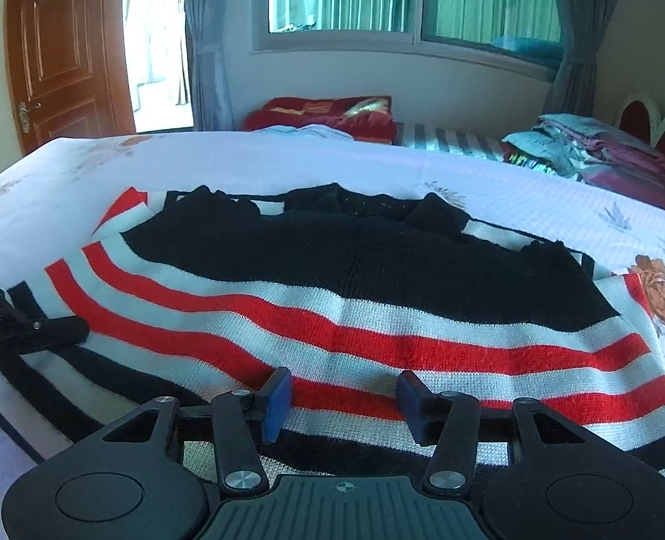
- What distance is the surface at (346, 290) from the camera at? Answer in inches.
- approx. 8 inches
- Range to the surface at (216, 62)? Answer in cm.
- approx. 153 centimeters
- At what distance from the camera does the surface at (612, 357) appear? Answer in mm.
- approx. 152 millimeters
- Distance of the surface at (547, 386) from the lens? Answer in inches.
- approx. 6 inches
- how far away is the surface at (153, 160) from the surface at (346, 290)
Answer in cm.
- approx. 39 centimeters
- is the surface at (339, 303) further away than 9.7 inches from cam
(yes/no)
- no
